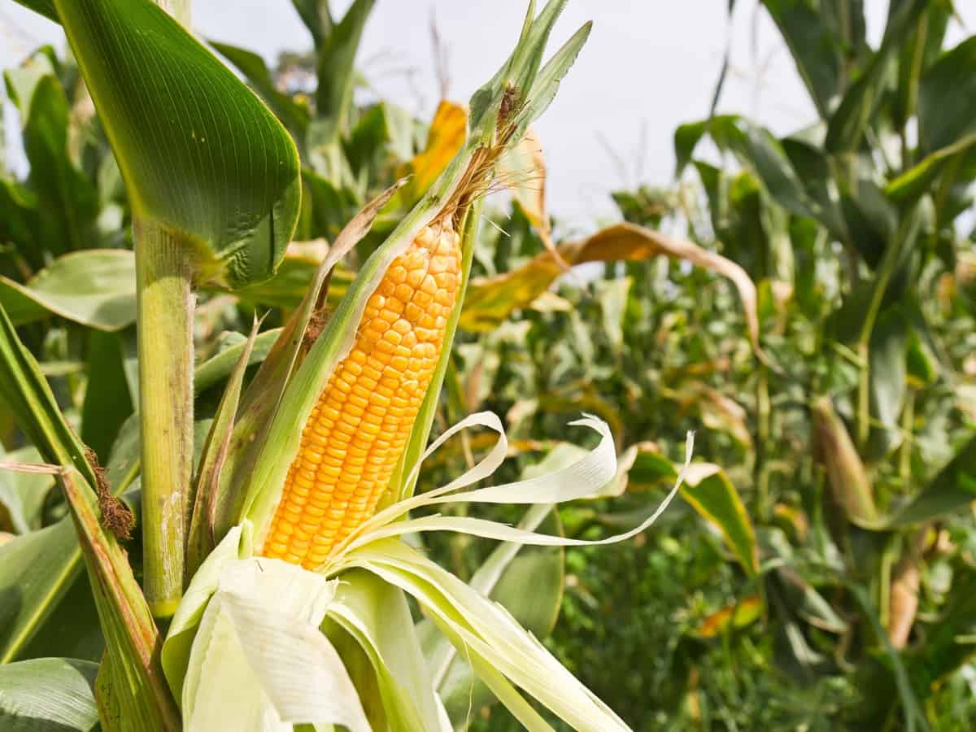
Question: What's the camera's distance to the green corn leaf seen at [215, 463]? (in millimetres) Return JSON.
Answer: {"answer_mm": 544}

Question: Distance of the spot at [858, 395] from camera < 2300 mm? Return JSON.
Answer: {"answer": true}

Question: depth from camera for the yellowing leaf seen at [595, 250]
(in millimetres) Return JSON.
Answer: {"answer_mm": 962}

Question: Depth estimate for the spot at [375, 341], please. (in millimetres) Return JSON.
Answer: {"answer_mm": 564}

Question: Camera distance of the corn cob seen at [367, 404]? (in millimetres) Return JSON.
Answer: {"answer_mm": 565}

